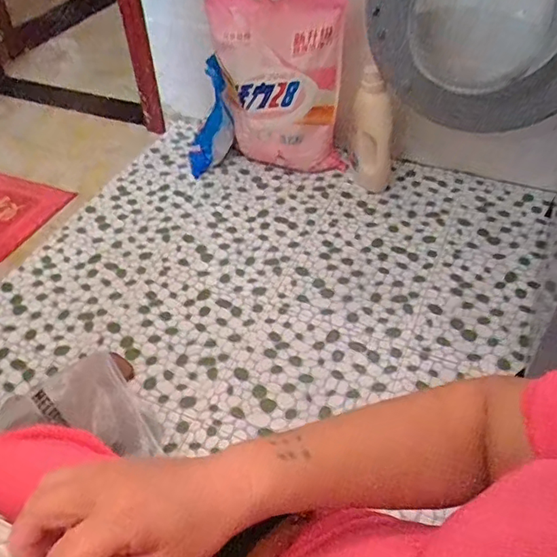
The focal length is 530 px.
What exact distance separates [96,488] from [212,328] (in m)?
0.812

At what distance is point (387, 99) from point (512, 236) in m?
0.459

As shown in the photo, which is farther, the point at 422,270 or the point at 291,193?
the point at 291,193

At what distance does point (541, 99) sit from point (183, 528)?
1.318m

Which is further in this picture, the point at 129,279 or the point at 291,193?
the point at 291,193

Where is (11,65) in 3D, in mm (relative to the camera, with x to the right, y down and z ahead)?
(-1195, -952, 2370)

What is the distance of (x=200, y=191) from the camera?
1.486 meters

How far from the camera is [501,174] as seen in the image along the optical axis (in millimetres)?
1527

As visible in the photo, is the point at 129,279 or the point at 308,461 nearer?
the point at 308,461

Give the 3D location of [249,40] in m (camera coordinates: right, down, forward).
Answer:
(-0.073, -0.603, 1.343)

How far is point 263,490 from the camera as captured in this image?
1.084 ft

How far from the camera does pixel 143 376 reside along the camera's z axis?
3.371 ft

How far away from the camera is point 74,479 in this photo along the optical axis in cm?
30.0

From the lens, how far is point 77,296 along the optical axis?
119.0cm

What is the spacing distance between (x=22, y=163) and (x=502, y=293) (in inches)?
71.00

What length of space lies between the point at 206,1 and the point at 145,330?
84.9 cm

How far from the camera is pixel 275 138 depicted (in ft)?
4.905

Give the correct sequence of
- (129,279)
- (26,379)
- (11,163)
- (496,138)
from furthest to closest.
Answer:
(11,163) > (496,138) > (129,279) > (26,379)

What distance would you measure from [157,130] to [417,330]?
131.8 centimetres

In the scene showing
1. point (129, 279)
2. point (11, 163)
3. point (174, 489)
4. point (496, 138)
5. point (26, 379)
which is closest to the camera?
point (174, 489)

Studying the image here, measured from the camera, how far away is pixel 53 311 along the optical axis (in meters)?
1.158

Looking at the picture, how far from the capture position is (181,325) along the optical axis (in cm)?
111.6

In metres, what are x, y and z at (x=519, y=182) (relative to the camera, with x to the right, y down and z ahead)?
(0.689, -0.275, 1.517)
